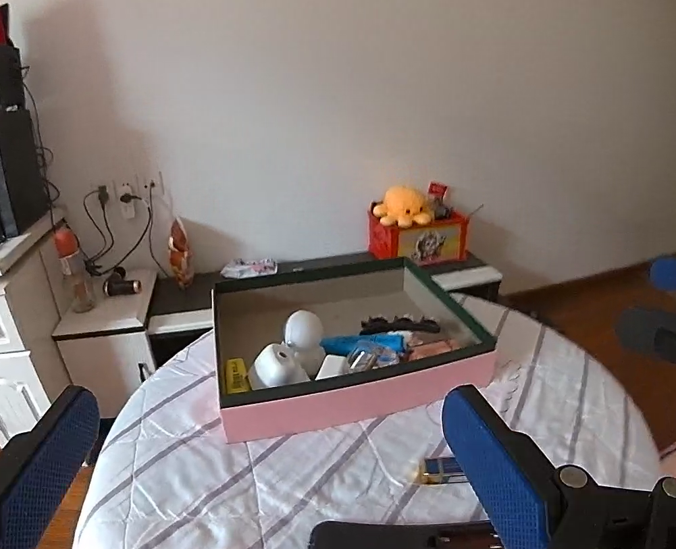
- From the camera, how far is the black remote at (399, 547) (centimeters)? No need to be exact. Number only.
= 24
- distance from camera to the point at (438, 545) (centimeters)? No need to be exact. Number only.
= 24
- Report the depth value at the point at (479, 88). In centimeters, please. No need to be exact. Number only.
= 148
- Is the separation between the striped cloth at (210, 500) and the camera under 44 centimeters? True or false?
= true
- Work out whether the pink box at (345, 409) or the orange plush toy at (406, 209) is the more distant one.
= orange plush toy
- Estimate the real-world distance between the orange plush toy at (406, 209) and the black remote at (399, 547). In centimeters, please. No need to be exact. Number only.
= 121
